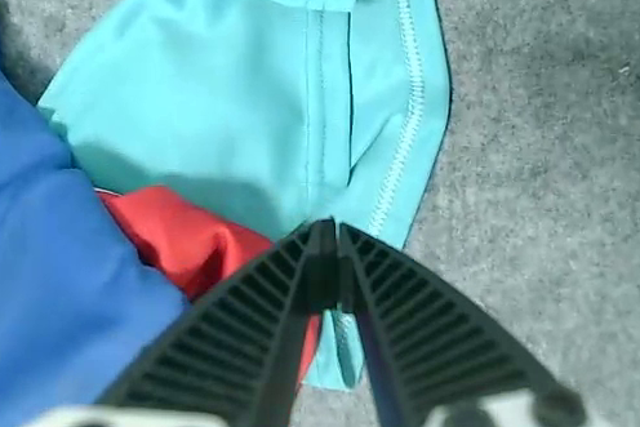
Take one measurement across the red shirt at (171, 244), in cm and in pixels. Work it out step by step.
True size ≈ 2.3 cm
Edges: (159, 270), (192, 204)
Size in the image = √((192 − 159)² + (270 − 204)²) = 74 px
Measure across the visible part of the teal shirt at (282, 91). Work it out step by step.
True size ≈ 14.4 cm
Edges: (72, 53), (446, 122)
Size in the image = √((446 − 72)² + (122 − 53)²) = 380 px
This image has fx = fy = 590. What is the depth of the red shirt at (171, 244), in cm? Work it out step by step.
Depth = focal length × true size ÷ size in the image = 590 × 2.3 ÷ 74 = 18.3 cm
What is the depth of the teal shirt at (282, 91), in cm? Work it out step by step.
Depth = focal length × true size ÷ size in the image = 590 × 14.4 ÷ 380 = 22.4 cm
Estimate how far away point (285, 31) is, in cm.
21.6
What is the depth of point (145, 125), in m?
0.217
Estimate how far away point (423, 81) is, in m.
0.210
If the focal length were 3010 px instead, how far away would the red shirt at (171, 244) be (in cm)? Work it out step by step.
Depth = focal length × true size ÷ size in the image = 3010 × 2.3 ÷ 74 = 93.6 cm
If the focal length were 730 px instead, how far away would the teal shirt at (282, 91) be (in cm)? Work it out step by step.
Depth = focal length × true size ÷ size in the image = 730 × 14.4 ÷ 380 = 27.7 cm
